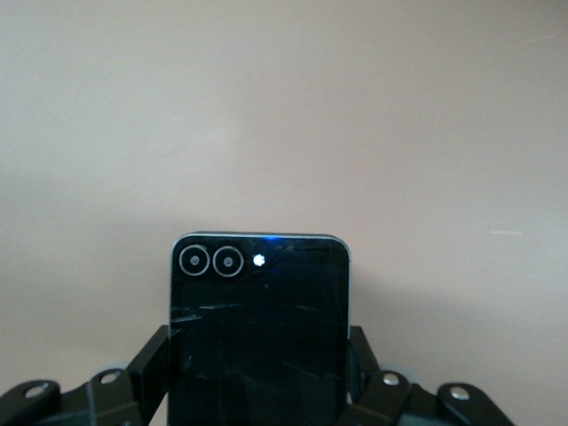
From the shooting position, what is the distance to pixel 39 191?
0.703ft

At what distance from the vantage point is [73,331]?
0.703 feet

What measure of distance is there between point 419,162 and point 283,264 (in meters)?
0.134

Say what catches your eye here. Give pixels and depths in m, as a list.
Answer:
- dark flip phone (257, 337): 0.146 m

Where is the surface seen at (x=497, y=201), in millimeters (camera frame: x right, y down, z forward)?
(144, -9, 233)

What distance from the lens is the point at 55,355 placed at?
21.3 centimetres

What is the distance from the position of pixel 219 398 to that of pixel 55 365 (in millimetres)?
136

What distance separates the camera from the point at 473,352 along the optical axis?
23.0 centimetres

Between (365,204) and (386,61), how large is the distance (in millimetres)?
97

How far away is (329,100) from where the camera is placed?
0.227 m

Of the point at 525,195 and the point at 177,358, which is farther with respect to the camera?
the point at 525,195

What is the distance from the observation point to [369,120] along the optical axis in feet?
0.748

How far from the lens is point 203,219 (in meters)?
0.220

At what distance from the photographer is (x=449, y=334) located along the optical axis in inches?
9.02

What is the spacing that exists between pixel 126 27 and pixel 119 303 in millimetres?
177

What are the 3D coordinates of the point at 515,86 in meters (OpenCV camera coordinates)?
(0.158, -0.088, 0.235)

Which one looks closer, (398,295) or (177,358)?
(177,358)
